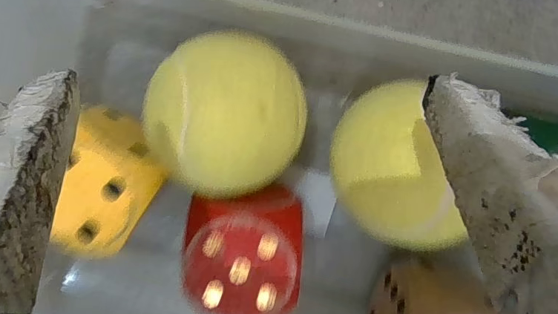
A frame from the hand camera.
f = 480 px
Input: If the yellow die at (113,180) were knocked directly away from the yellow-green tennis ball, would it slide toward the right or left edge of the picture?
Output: left
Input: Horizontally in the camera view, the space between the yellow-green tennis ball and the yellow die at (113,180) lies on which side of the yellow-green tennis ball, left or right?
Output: left
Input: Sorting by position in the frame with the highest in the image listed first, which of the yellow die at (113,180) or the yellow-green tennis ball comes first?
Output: the yellow-green tennis ball
